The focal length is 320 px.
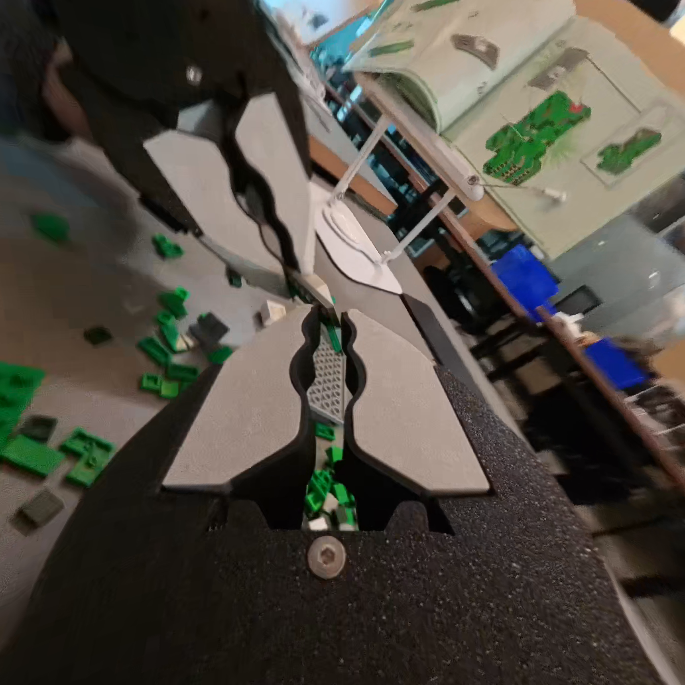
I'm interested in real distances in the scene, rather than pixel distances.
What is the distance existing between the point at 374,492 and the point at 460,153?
16.17 inches

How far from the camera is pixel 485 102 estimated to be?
14.43 inches

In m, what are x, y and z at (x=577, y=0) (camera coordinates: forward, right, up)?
(0.346, 0.250, 0.368)

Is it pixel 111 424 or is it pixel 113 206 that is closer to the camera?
pixel 111 424

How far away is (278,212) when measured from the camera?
15.6 cm

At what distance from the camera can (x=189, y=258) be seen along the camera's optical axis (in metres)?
0.216

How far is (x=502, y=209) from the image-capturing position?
0.364 metres

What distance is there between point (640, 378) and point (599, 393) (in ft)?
0.523

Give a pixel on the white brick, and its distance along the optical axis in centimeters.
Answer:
[317, 286], 16.1 centimeters

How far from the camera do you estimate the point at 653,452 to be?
4.100 feet

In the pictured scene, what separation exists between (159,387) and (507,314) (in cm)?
182.9

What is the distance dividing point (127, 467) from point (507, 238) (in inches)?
158.18

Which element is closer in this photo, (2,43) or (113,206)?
(2,43)

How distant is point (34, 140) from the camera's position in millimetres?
181

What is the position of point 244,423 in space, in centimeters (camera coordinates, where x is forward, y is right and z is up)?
(7.5, -2.3, -1.9)

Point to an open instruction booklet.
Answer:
(506, 77)

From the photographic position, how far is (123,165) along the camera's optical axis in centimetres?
12.3

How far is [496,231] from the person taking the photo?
3.477m

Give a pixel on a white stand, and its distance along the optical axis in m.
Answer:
(357,250), 0.471 m

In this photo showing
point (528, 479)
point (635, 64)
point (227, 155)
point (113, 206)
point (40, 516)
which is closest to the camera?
point (528, 479)
